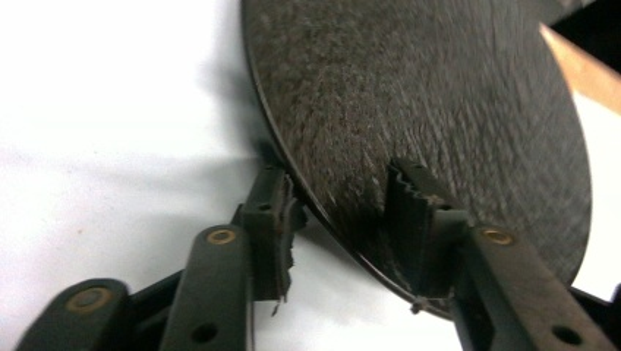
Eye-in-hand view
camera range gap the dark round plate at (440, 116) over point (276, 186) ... 2.1 inches
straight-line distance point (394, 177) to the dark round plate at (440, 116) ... 2.3 inches
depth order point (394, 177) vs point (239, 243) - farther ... point (394, 177)
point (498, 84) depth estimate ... 6.5 inches
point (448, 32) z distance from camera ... 6.3 inches
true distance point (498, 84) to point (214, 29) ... 5.6 inches
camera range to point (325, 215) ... 3.5 inches
